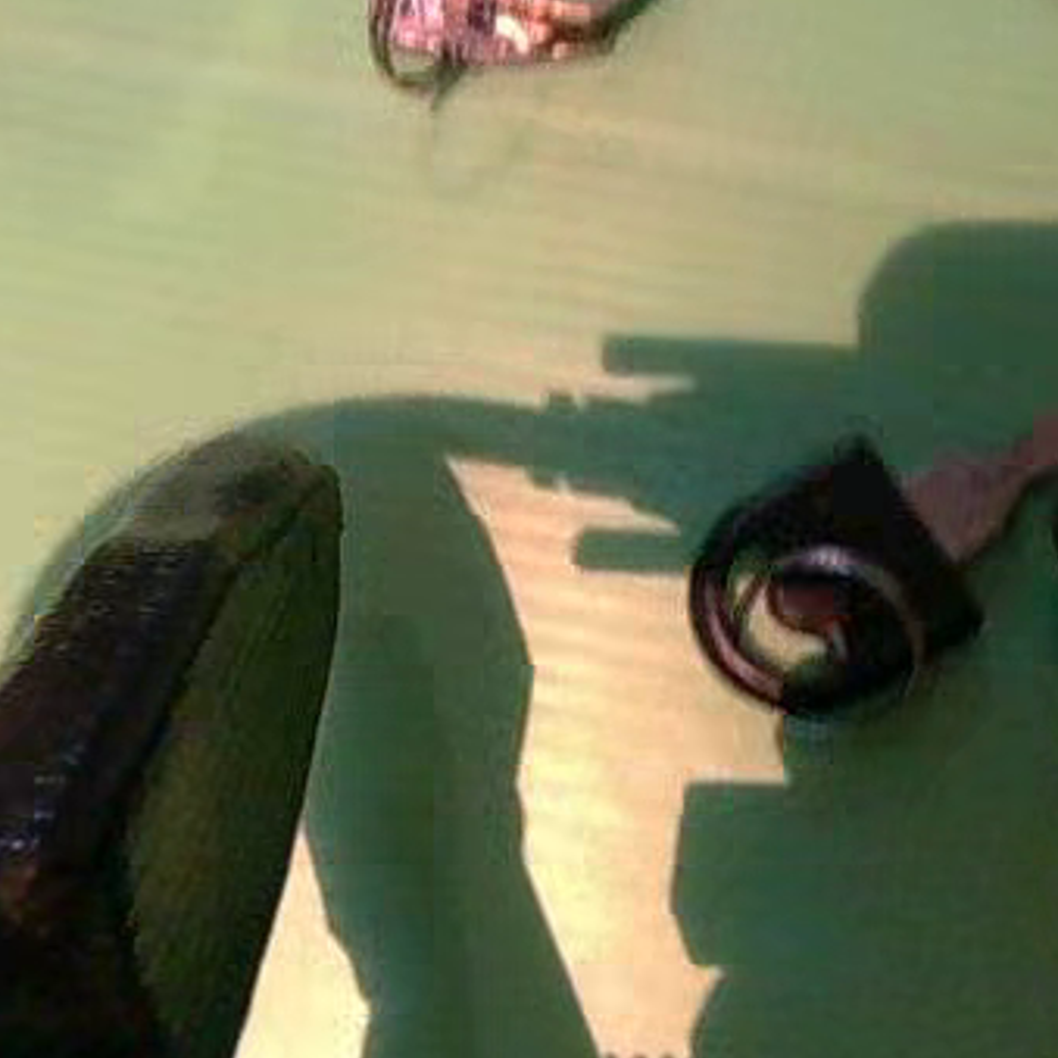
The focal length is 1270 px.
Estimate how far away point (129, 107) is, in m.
0.127
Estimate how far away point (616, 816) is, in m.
0.107
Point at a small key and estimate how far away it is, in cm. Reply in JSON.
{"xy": [831, 594], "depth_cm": 10.6}
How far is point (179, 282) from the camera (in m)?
0.121
